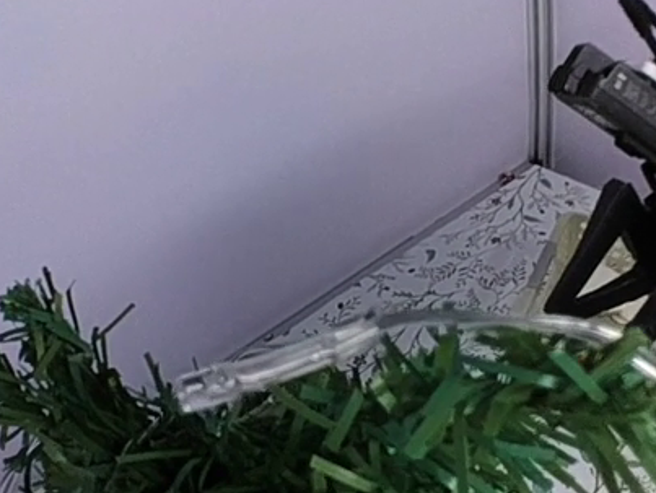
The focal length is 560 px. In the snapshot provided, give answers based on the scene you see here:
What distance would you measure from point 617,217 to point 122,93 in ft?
1.345

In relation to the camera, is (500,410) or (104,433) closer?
(500,410)

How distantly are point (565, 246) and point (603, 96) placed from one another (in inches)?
17.93

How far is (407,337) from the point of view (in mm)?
598

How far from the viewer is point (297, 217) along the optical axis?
0.644 metres

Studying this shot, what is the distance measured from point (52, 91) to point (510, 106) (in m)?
0.646

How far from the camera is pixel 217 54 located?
0.503m

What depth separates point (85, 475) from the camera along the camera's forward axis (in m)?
0.098

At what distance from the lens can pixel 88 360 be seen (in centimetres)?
11.7

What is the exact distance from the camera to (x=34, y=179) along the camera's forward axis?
443 millimetres

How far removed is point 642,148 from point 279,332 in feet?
1.725

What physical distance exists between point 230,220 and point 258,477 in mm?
505

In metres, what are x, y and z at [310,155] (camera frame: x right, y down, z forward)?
(-0.020, -0.102, 0.618)

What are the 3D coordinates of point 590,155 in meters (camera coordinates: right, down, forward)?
(0.421, -0.150, 0.820)

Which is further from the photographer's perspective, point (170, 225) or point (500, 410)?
point (170, 225)

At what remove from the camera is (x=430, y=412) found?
7.6cm

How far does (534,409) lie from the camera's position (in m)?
0.072

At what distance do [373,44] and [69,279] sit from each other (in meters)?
0.413

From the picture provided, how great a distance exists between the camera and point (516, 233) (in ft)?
2.368

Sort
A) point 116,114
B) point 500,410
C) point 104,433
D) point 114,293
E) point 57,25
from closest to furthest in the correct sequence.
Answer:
point 500,410 < point 104,433 < point 57,25 < point 116,114 < point 114,293

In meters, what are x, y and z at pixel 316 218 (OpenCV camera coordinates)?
(-0.014, -0.033, 0.662)

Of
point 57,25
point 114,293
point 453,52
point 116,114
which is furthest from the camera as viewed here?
point 453,52

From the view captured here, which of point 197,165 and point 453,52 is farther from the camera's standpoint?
point 453,52
